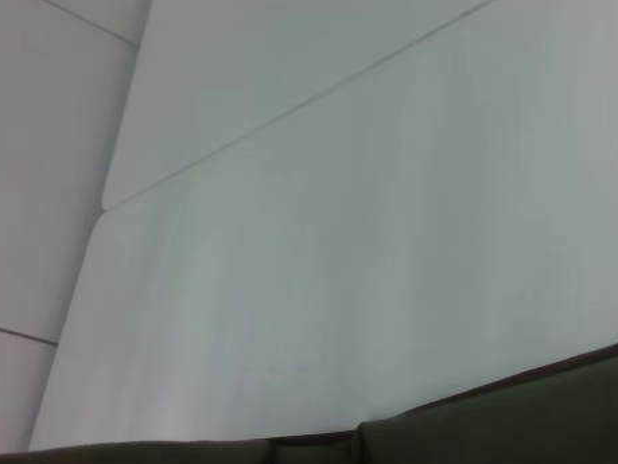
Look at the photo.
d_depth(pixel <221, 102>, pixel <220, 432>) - 8.5 in
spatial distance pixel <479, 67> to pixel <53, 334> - 26.8 in
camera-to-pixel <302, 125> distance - 24.7 in
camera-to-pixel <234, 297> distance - 24.5 in
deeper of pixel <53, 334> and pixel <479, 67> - pixel <53, 334>
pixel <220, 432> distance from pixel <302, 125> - 9.3 in
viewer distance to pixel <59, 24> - 41.1 in
